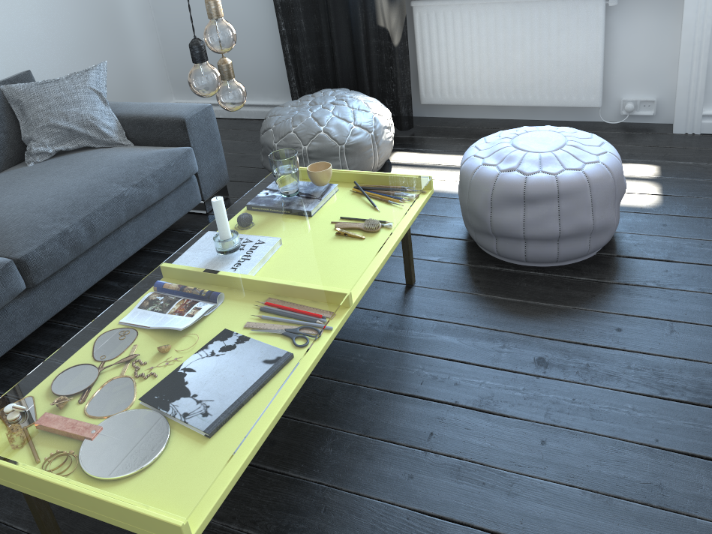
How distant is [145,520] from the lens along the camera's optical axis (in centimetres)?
121

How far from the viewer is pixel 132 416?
1100 cm

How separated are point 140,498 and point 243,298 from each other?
337cm

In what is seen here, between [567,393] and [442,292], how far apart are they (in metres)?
0.60

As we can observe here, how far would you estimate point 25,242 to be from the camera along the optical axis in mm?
2225

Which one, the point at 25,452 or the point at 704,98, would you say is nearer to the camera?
the point at 704,98

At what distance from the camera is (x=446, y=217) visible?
279cm

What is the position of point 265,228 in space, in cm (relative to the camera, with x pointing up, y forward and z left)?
(70, 1197, 164)

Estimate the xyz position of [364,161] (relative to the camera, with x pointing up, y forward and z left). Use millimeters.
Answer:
(496, 3085, -39)

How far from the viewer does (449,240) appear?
8.63 ft

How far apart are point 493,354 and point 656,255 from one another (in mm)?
794

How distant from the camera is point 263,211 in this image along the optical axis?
475 inches

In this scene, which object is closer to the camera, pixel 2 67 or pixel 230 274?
pixel 2 67

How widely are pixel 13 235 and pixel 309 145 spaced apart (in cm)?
128

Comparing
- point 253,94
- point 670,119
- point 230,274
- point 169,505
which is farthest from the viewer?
point 169,505

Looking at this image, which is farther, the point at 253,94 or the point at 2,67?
the point at 253,94

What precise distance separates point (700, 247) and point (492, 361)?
974 millimetres

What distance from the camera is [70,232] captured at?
2.32 m

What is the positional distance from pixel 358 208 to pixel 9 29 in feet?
27.9

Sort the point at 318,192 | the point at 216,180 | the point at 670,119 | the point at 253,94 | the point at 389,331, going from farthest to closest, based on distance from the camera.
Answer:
the point at 318,192 → the point at 253,94 → the point at 670,119 → the point at 216,180 → the point at 389,331

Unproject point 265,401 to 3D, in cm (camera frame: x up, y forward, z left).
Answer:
(-212, 1089, 143)

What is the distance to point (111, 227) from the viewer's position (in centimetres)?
248

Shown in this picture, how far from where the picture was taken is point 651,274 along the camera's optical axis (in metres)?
2.27
